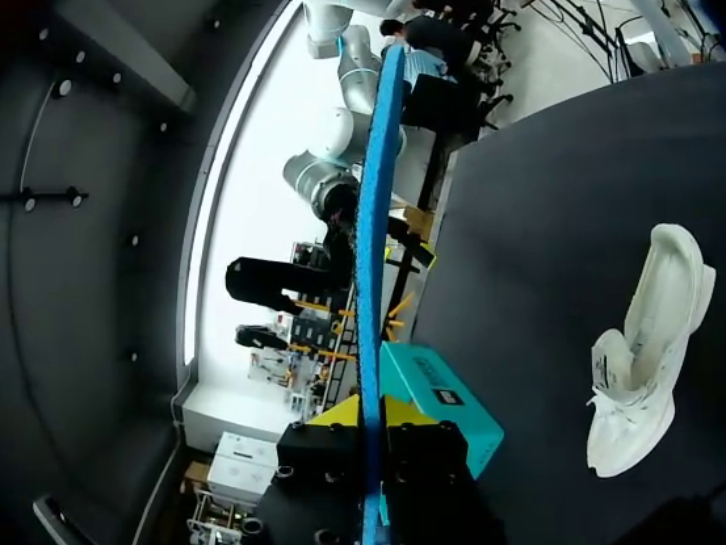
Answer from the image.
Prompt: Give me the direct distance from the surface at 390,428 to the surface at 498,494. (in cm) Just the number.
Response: 49.2

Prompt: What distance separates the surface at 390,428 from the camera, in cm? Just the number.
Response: 8.1

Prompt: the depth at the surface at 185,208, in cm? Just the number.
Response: 260.5

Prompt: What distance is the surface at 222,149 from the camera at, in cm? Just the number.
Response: 261.4

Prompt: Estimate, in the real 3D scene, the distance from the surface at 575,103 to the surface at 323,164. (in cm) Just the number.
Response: 53.8

